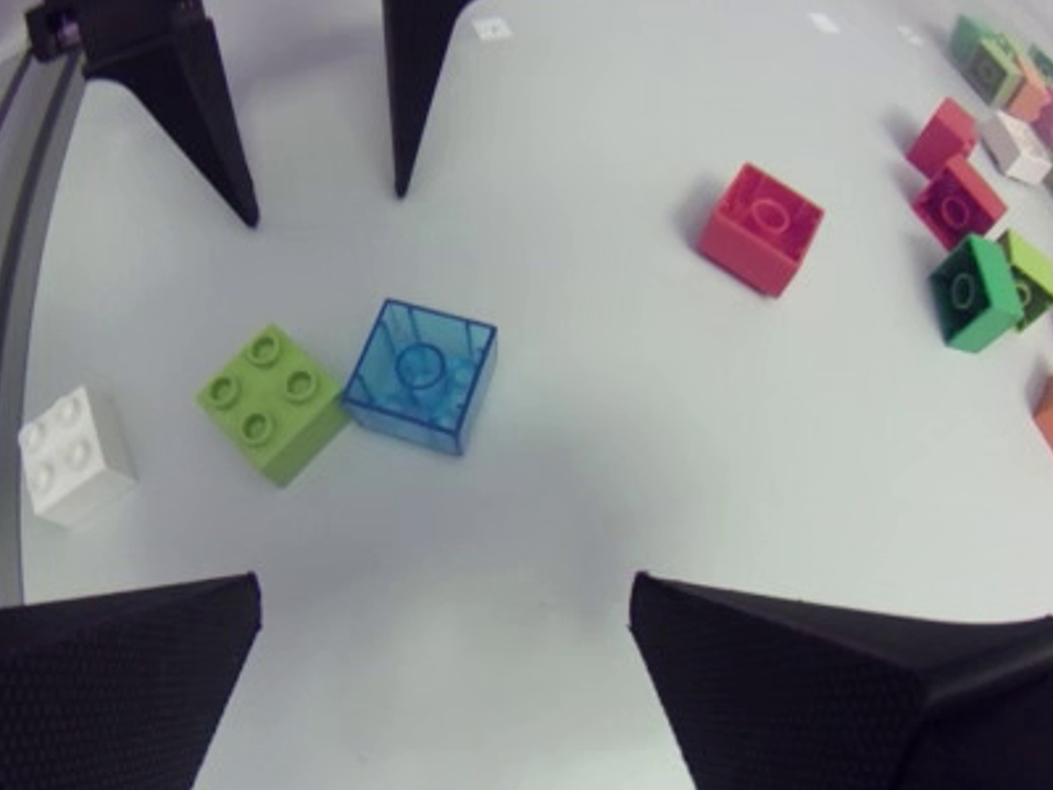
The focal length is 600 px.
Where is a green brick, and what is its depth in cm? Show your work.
Pixel: (269, 398)
Endpoints: (237, 444), (317, 364)
Size in the image = sqrt((317 - 237)^2 + (444 - 364)^2) = 113 px
Real size: about 3.0 cm
Depth = focal length * real size / size in the image = 600 * 3.0 / 113 = 15.9 cm
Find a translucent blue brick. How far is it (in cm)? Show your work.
Pixel: (427, 359)
Endpoints: (361, 354), (484, 394)
Size in the image = sqrt((484 - 361)^2 + (394 - 354)^2) = 129 px
Real size: about 3.3 cm
Depth = focal length * real size / size in the image = 600 * 3.3 / 129 = 15.3 cm
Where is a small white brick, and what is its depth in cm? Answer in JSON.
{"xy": [75, 462], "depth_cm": 15.2}
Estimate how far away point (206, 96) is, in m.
0.147
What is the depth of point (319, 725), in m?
0.146
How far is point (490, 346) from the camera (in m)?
0.152
